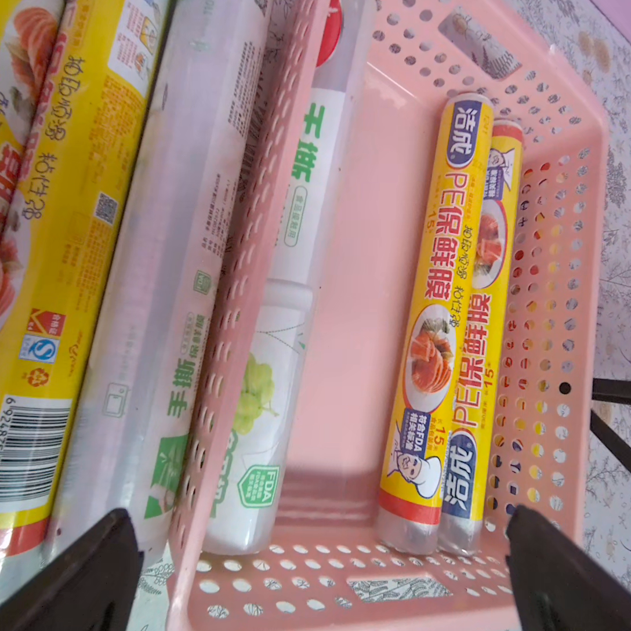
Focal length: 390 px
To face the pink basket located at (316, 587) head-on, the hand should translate 0.6 centimetres to the left and 10.7 centimetres down.
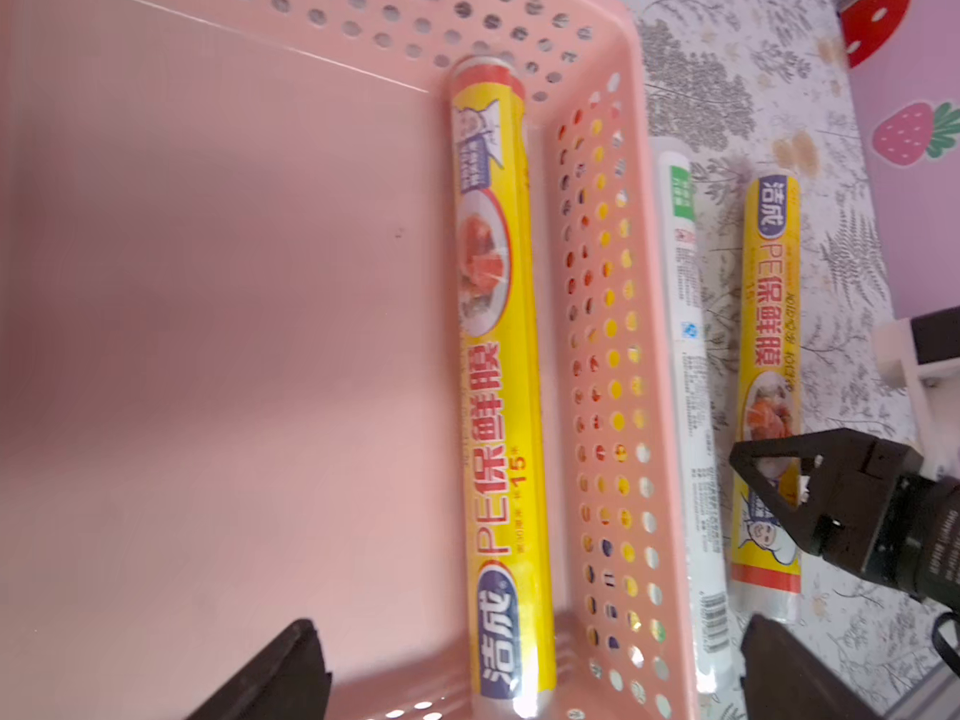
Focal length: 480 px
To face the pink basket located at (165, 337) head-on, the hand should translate 14.8 centimetres to the left and 1.1 centimetres up.
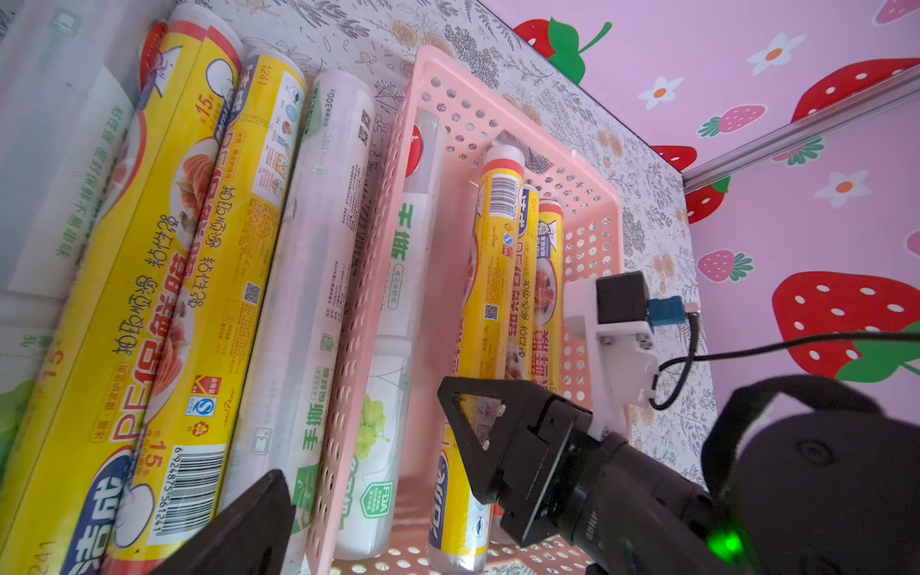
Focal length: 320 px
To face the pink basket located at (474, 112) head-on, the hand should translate 2.2 centimetres to the right and 9.6 centimetres up.
